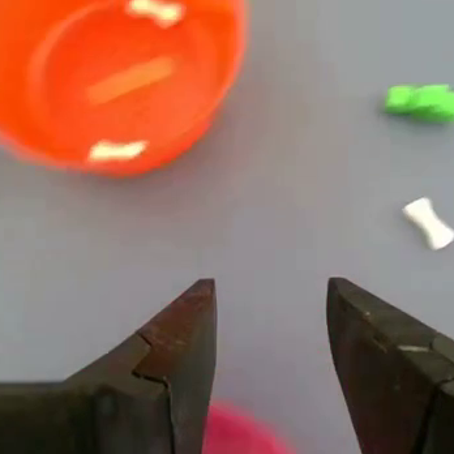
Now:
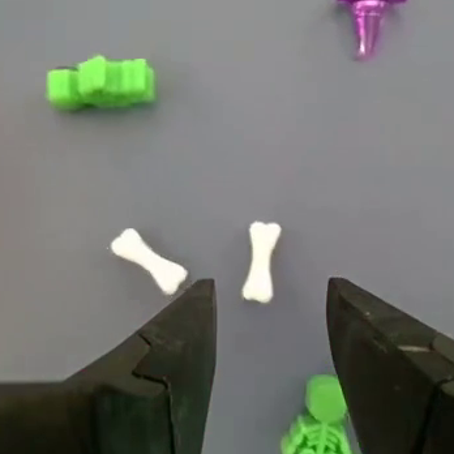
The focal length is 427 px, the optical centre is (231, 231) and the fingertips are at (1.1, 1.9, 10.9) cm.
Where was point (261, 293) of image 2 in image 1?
out of view
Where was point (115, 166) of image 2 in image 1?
[417, 158]
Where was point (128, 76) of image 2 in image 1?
out of view
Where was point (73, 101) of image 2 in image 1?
[407, 109]
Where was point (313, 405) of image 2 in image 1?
out of view
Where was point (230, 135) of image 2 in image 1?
out of view
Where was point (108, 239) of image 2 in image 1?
[405, 203]
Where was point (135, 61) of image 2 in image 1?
out of view
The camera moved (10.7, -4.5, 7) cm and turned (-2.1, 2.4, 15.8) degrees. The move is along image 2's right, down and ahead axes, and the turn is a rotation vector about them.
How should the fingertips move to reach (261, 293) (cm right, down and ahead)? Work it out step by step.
Same point in image 1: out of view, so can't triangulate
Depth by eye ≈ 13.2 cm
Right of the camera = (x - centre x) × depth / focal length = (261 - 231) × 13.2 / 427 = 0.9 cm
Down from the camera = (y - centre y) × depth / focal length = (293 - 231) × 13.2 / 427 = 1.9 cm
From the fingertips = (right, down, depth) - fingertips = (0.9, 1.9, 13.2) - (1.1, 1.9, 10.9) = (-0.2, 0.0, 2.3) cm
Between the fingers? no
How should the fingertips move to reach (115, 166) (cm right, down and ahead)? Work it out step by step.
Same point in image 1: (417, 158)
Lens distortion: small
Corrected for the turn = (417, 158) rotated by (2.1, -2.4, -15.8) degrees = (369, 98)
Disparity in x = 369 - 115 = 254 px
Pixels from centre = 369 - 231 = 138 px
Depth = (focal length × move right - pixels from centre × move ahead) / disparity = (427 × 10.7 - 138 × 7) / 254 = (4568.9 - 966) / 254 = 3602.9 / 254 = 14.2 cm
Right of the camera = (x - centre x) × depth / focal length = (115 - 231) × 14.2 / 427 = -3.9 cm
Down from the camera = (y - centre y) × depth / focal length = (166 - 231) × 14.2 / 427 = -2.2 cm
From the fingertips = (right, down, depth) - fingertips = (-3.9, -2.2, 14.2) - (1.1, 1.9, 10.9) = (-5.0, -4.1, 3.3) cm
Between the fingers? no
